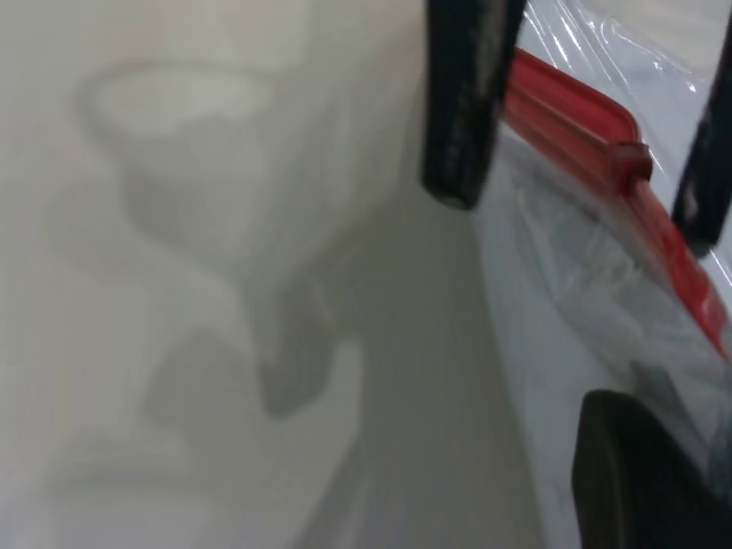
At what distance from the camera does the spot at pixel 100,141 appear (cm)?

Close to 24.5 cm.

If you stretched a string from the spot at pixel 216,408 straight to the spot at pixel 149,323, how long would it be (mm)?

Just about 35 mm.

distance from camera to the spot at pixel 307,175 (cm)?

Somewhere near 26.5 cm.

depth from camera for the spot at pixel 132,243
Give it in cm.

23.0 cm from the camera.

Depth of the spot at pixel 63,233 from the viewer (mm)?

The camera is 225 mm from the spot at pixel 63,233.

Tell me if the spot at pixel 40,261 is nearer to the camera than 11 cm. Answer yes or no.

No

